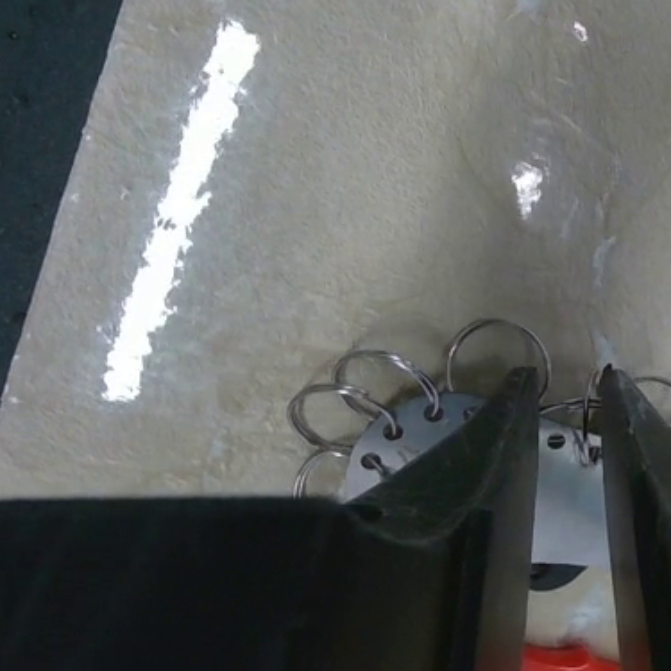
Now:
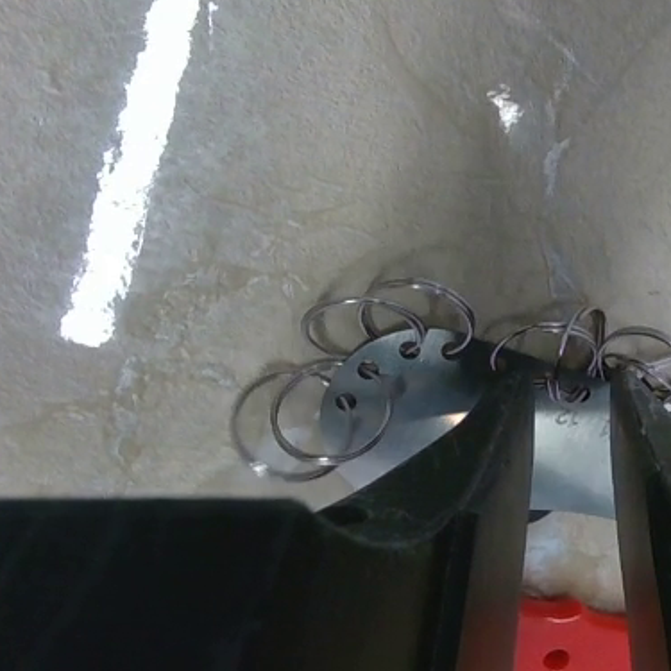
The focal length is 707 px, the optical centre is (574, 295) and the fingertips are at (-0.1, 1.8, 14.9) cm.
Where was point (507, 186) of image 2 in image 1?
[560, 278]
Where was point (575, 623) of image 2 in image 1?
out of view
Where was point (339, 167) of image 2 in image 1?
[413, 262]
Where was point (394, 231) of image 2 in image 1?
[458, 318]
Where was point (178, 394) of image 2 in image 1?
[260, 464]
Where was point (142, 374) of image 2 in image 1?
[230, 446]
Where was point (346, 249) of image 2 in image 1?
[415, 334]
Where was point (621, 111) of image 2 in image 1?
[662, 211]
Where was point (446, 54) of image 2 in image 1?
[509, 164]
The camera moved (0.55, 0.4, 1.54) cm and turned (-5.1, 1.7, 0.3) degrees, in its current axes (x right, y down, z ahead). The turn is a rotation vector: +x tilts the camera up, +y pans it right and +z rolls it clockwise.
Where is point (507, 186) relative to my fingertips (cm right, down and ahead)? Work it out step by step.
Match in image 1: (560, 278)
Lens distortion: small
With the camera's turn undone = (560, 278) rotated by (5.1, -1.7, -0.3) degrees = (539, 215)
Parallax in x = 539 − 507 = 32 px
Pixels from centre = 539 − 574 = -35 px
Depth = (focal length × move right − pixels from centre × move ahead) / parallax = (707 × 0.55 − (-35) × 1.54) / 32 = (388.85 − (-53.9)) / 32 = 442.75 / 32 = 13.8 cm
Right of the camera = (x − centre x) × depth / focal length = (507 − 574) × 13.8 / 707 = -1.3 cm
Down from the camera = (y − centre y) × depth / focal length = (186 − 295) × 13.8 / 707 = -2.1 cm
From the fingertips = (right, down, depth) − fingertips = (-1.3, -2.1, 13.8) − (-0.1, 1.8, 14.9) = (-1.2, -3.9, -1.1) cm
If I closed now, would that point be between the fingertips? no
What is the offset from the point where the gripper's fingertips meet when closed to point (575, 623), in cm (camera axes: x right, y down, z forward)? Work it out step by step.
Match in image 1: out of view, so can't triangulate
Depth by eye ≈ 17.9 cm
Right of the camera = (x − centre x) × depth / focal length = (575 − 574) × 17.9 / 707 = 0.0 cm
Down from the camera = (y − centre y) × depth / focal length = (623 − 295) × 17.9 / 707 = 8.3 cm
From the fingertips = (right, down, depth) − fingertips = (0.0, 8.3, 17.9) − (-0.1, 1.8, 14.9) = (0.1, 6.5, 3.0) cm
If I closed now, would that point be between the fingertips? no
